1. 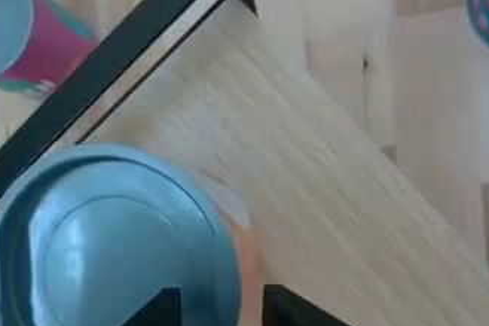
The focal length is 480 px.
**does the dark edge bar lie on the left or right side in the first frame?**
left

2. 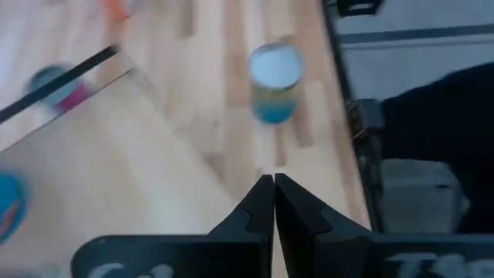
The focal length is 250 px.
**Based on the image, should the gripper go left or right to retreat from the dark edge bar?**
left

